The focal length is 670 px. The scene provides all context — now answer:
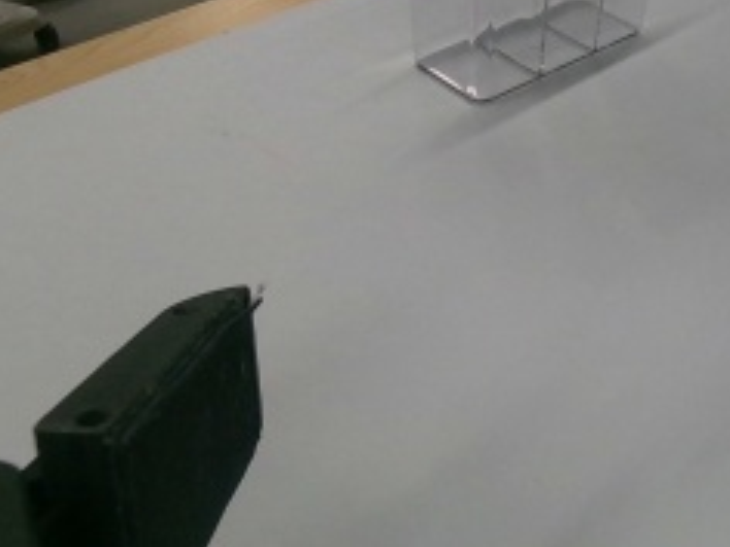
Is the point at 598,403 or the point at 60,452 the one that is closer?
the point at 60,452

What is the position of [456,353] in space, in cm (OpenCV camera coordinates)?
(3.3, 2.8, 23.4)

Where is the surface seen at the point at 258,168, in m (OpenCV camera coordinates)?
(-0.048, -0.049, 0.322)

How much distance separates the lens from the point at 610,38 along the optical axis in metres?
0.363

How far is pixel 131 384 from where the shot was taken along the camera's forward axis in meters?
0.073

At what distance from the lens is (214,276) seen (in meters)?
0.274

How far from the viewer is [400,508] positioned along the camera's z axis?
0.197 meters

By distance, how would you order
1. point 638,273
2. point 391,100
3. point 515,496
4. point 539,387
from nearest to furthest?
point 515,496
point 539,387
point 638,273
point 391,100

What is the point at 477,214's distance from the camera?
28.3 cm

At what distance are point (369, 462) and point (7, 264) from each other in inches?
7.12

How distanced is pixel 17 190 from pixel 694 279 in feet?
0.983

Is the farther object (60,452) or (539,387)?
(539,387)

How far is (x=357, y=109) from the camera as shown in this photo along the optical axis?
347 mm

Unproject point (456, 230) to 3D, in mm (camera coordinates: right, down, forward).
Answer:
(39, -18, 277)

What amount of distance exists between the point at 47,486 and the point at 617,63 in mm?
360

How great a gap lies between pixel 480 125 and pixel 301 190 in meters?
0.095

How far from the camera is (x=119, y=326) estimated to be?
0.861ft

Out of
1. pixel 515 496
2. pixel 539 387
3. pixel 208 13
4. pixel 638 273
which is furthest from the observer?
pixel 208 13

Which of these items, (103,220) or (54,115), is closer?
(103,220)

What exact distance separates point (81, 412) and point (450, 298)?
19.3cm

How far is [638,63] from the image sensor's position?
353mm

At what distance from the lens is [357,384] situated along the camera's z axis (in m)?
0.230

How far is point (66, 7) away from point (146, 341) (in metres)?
2.113
